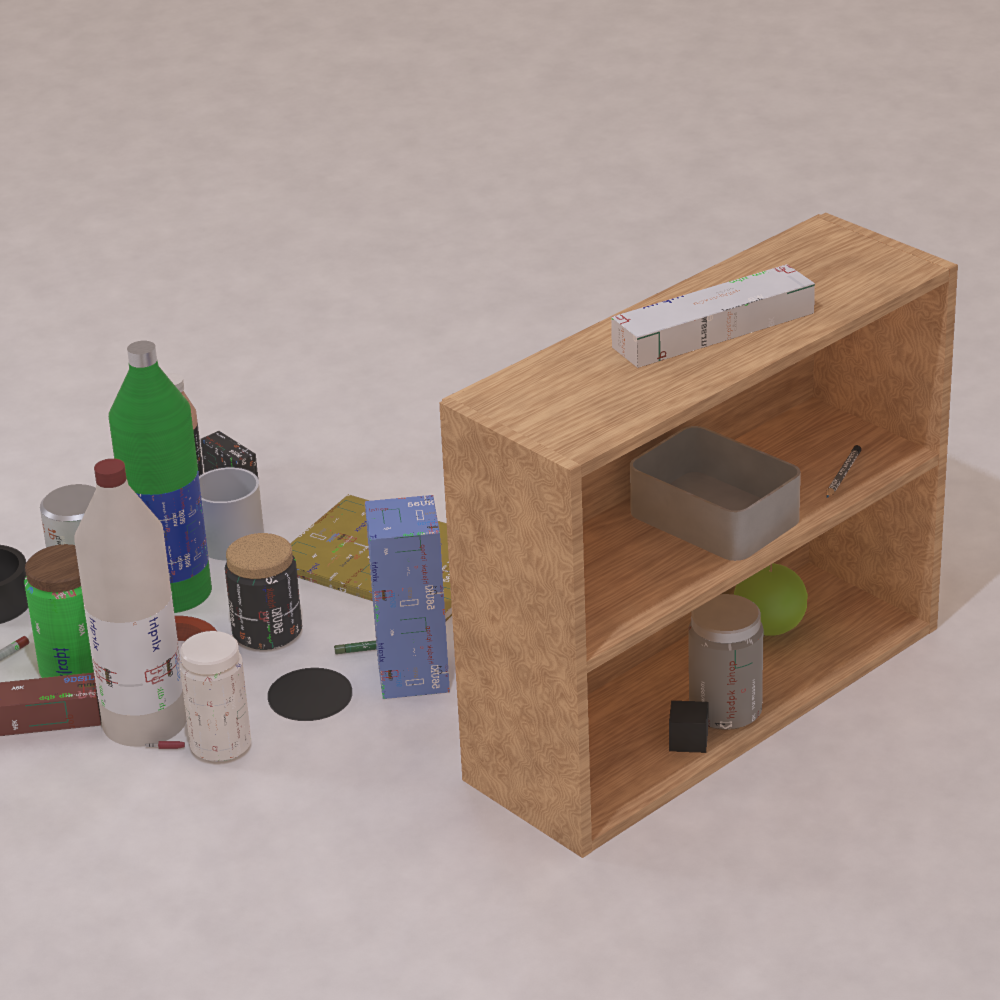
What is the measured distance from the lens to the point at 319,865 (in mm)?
2559

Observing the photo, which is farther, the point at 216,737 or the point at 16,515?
the point at 16,515

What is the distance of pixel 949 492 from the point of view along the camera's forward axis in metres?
3.078

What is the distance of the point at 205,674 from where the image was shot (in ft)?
8.671

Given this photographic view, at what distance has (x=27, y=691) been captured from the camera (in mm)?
2754

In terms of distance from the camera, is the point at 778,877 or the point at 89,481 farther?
the point at 89,481

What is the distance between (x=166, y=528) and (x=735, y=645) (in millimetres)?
651

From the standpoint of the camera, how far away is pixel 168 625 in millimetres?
2682

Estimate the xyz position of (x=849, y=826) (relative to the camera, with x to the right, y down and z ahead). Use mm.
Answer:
(339, 316, 2576)

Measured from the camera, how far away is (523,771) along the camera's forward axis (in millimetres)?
2570

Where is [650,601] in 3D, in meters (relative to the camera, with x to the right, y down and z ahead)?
(0.143, 0.096, 2.519)

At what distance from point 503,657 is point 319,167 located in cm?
154.4

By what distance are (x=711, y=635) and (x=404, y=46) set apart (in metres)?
1.888

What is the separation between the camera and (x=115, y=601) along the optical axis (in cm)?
263.4

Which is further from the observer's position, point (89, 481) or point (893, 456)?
point (89, 481)

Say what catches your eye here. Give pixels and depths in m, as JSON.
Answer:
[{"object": "jar", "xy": [727, 660], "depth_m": 2.639}, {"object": "coaster", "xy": [309, 694], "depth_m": 2.788}]

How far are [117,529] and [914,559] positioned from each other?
0.840m

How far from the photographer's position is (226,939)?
8.119ft
